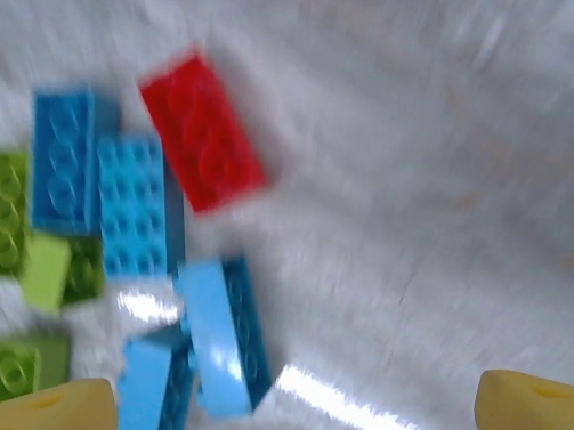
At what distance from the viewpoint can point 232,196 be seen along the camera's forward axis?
0.185 meters

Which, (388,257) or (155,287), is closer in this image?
(388,257)

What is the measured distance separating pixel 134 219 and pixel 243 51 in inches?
3.60

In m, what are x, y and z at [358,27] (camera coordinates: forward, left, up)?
(0.196, -0.031, 0.082)

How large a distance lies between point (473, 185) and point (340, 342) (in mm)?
88

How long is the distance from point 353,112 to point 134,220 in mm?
107

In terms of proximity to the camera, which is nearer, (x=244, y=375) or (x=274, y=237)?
(x=244, y=375)

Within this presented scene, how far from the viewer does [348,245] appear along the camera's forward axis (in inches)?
7.72

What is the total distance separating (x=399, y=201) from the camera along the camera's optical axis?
191 mm

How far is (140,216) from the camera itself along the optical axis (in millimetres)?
195

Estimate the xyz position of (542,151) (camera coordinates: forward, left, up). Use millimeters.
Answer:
(179, -103, 26)

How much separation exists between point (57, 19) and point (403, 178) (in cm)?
19.2

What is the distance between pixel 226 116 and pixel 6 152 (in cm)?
11.1

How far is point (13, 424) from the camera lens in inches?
2.75

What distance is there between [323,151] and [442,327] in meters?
0.092

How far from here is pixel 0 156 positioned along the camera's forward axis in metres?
0.214

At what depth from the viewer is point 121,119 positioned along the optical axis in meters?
0.221

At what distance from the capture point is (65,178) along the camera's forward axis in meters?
0.203

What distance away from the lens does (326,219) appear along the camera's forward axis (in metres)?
0.198

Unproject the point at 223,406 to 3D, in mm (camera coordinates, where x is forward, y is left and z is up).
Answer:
(175, 25, -76)
